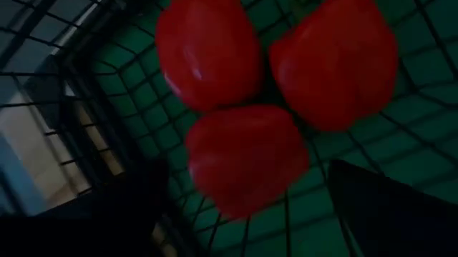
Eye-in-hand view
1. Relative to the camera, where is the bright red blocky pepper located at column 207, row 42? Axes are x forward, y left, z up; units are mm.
(133, 13, 51)
